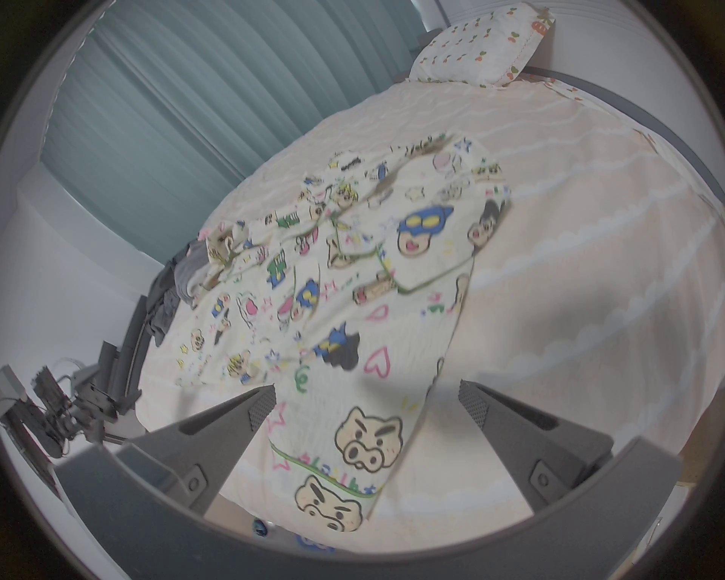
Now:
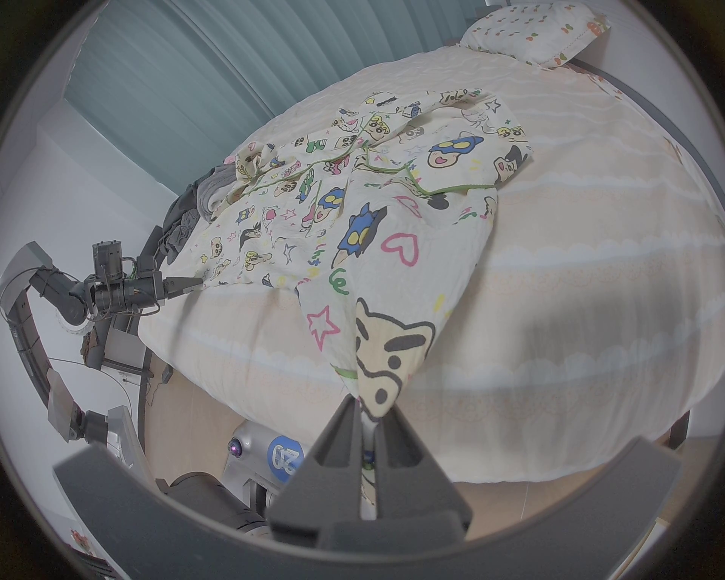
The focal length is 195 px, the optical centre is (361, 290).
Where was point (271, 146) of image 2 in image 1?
[241, 224]
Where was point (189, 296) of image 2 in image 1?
[180, 390]
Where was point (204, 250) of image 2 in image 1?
[186, 342]
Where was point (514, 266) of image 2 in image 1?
[520, 377]
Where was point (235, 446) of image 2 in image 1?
[258, 532]
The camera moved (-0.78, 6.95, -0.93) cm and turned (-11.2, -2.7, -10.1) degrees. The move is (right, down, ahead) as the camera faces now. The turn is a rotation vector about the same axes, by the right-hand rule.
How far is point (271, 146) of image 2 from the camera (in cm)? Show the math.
In image 1: (241, 224)
Lens distortion: too large to triangulate
Depth ≈ 38.0 cm
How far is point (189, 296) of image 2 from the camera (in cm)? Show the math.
In image 1: (180, 390)
Lens distortion: too large to triangulate
Depth ≈ 32.9 cm
